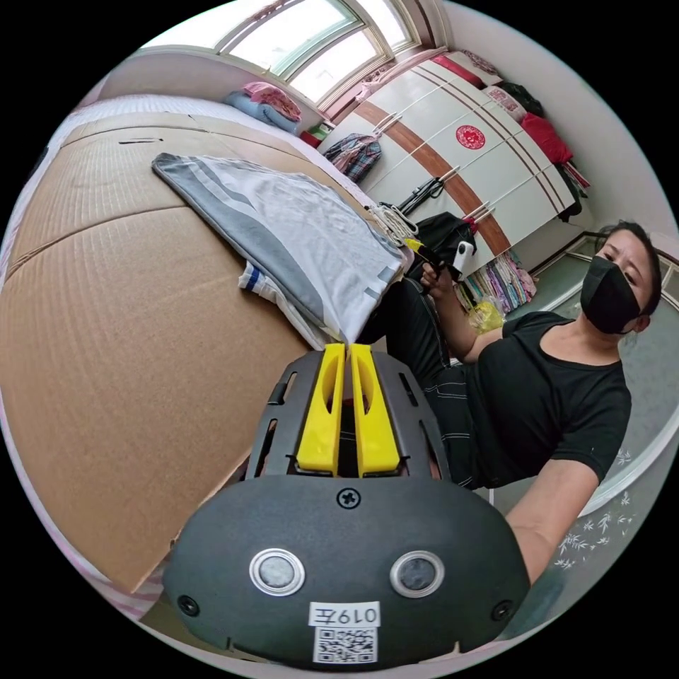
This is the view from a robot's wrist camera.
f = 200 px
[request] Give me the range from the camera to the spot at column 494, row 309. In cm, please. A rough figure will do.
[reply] It's 179 centimetres away.
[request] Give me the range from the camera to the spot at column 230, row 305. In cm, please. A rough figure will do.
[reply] It's 16 centimetres away.
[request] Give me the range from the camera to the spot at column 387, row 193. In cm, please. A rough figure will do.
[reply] It's 188 centimetres away.
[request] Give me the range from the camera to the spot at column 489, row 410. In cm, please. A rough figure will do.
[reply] It's 34 centimetres away.
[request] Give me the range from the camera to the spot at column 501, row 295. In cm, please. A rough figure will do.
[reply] It's 189 centimetres away.
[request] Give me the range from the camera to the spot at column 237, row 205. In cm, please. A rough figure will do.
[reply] It's 22 centimetres away.
